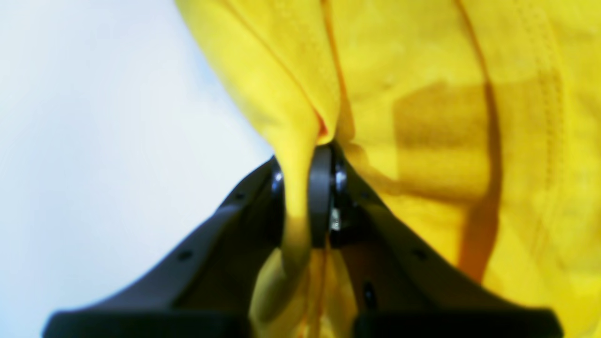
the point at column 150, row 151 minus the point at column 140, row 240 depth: -2.0 centimetres
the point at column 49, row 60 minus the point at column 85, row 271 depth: -4.5 centimetres
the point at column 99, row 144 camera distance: 13.5 centimetres
